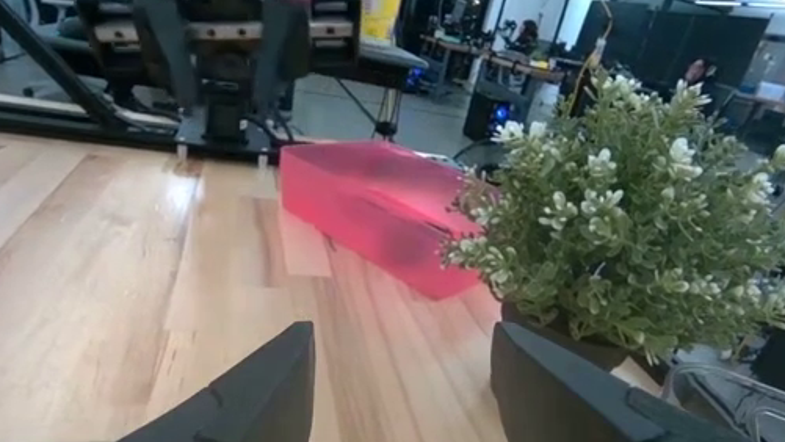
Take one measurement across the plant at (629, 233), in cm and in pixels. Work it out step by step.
Real size ≈ 13.1 cm
Edges: (606, 338), (661, 98)
Apparent size = √((661 - 606)² + (338 - 98)²) = 246 px
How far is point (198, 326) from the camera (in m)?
0.366
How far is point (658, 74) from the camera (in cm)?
418.6
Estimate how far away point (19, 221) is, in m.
0.448
